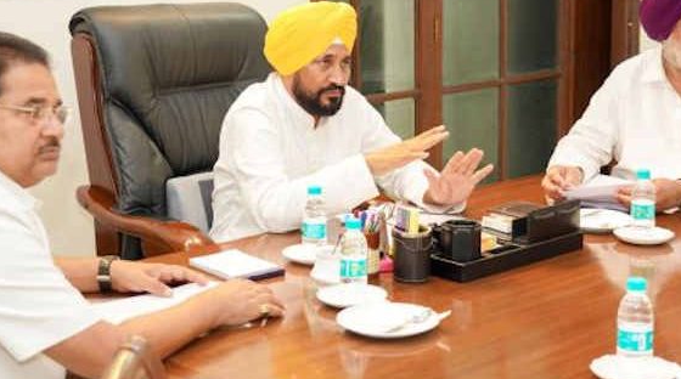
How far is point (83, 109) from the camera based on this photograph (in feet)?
10.9

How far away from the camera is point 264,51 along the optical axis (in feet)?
10.7

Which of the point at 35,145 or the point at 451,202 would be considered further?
the point at 451,202

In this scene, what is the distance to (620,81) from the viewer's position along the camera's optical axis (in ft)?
11.8

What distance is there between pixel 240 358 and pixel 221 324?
0.14 meters

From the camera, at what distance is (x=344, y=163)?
9.52 feet

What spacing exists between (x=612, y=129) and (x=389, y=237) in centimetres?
137

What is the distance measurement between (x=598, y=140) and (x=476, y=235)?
1299 mm

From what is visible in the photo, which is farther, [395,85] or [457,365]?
[395,85]

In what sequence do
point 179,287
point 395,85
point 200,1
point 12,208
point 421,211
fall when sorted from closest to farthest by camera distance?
point 12,208, point 179,287, point 421,211, point 200,1, point 395,85

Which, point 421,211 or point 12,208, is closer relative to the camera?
point 12,208

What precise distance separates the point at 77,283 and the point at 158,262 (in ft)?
0.76

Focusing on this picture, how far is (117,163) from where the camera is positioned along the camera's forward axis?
10.6 ft

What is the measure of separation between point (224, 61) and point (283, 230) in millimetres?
805

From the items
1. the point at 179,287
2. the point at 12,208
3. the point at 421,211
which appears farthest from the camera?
the point at 421,211

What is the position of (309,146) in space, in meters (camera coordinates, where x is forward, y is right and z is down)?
(3.19, -0.08, -0.11)

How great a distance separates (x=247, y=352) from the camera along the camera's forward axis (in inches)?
78.9

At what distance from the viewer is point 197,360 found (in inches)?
77.8

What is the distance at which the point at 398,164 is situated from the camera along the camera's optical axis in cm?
292

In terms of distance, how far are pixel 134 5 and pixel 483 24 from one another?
1.99 meters

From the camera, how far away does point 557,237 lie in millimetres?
2587

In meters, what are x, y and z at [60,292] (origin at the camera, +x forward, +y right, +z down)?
(1.86, -0.42, 0.16)

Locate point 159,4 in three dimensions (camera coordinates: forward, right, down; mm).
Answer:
(3514, -516, -530)
